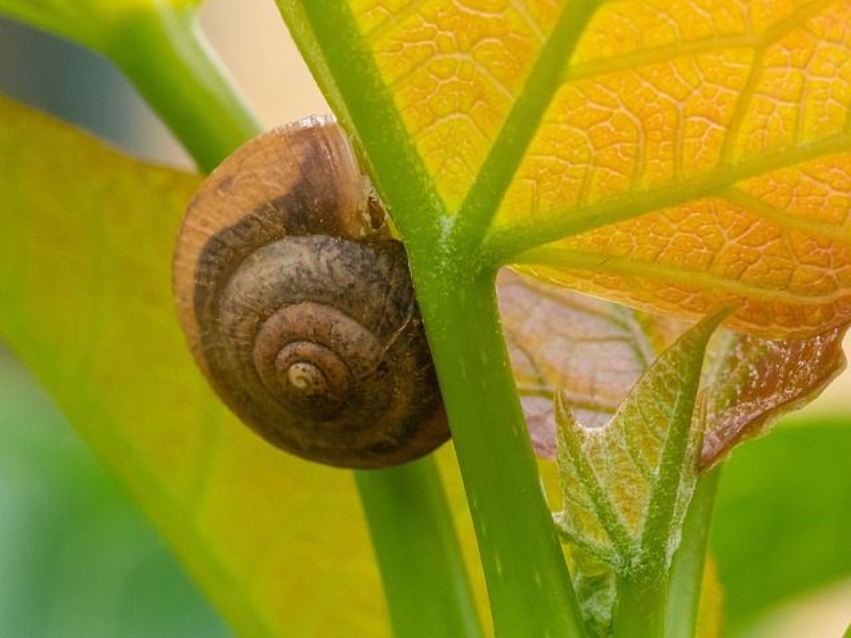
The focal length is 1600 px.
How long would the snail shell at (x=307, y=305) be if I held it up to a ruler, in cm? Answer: 1.6 centimeters
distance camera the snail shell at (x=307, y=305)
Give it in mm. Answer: 74 millimeters
